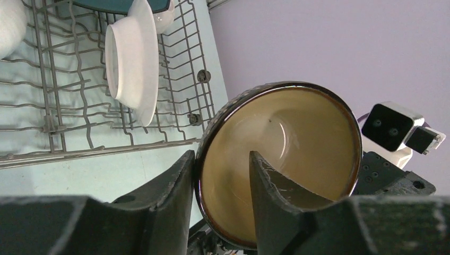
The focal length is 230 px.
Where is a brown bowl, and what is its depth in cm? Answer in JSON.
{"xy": [288, 120], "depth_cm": 15.2}
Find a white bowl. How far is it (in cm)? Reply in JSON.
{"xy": [130, 40], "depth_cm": 27.9}
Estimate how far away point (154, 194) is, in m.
0.079
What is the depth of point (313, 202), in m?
0.070
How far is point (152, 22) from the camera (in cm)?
27.2
